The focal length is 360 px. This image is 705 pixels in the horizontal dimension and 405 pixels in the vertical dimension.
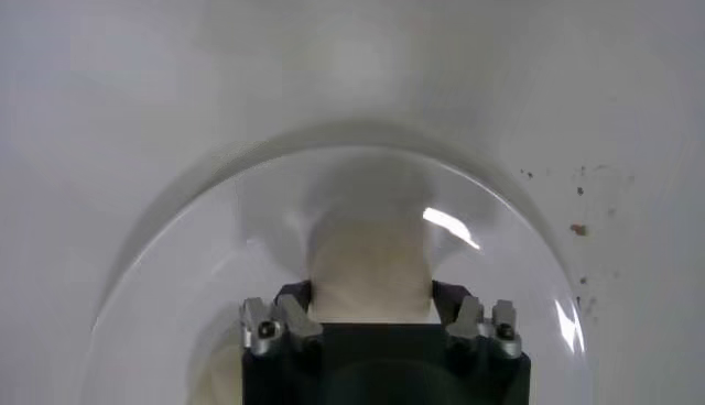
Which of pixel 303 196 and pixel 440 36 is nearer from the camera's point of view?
pixel 303 196

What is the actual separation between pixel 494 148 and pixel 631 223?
0.130 m

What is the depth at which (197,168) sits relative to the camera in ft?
0.745

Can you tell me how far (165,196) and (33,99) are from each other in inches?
3.69

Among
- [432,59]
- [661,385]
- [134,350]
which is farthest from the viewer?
[661,385]

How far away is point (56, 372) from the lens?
214mm

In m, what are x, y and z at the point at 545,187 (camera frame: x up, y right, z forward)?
(0.012, 0.141, 0.267)

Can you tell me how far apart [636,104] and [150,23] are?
1.159 ft

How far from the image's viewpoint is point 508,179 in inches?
10.33

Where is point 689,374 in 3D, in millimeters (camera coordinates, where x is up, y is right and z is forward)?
(-137, 266, 288)

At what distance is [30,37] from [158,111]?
0.082 meters

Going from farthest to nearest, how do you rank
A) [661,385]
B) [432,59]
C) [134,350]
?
1. [661,385]
2. [432,59]
3. [134,350]

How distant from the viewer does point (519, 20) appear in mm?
262

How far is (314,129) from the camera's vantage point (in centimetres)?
23.8

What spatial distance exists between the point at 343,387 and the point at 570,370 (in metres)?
0.197

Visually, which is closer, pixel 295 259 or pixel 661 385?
pixel 295 259

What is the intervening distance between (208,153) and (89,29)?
102 mm

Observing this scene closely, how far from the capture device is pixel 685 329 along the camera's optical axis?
11.31 inches

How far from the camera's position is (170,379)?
217mm

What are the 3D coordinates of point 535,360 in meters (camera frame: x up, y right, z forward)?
(-0.108, 0.124, 0.248)

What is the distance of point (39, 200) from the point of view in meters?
0.213

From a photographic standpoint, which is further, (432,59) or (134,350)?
(432,59)

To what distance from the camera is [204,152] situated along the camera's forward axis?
0.747ft
